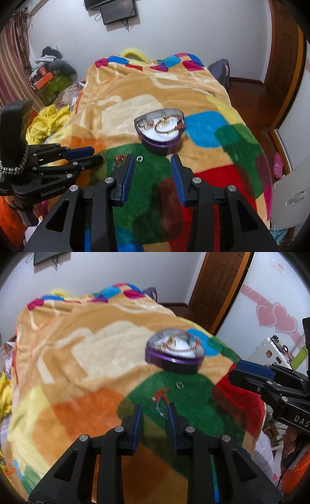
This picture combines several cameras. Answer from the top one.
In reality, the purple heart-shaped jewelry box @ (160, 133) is 8.2 cm wide.
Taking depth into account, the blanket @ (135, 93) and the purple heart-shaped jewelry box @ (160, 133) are 19.5 cm apart.
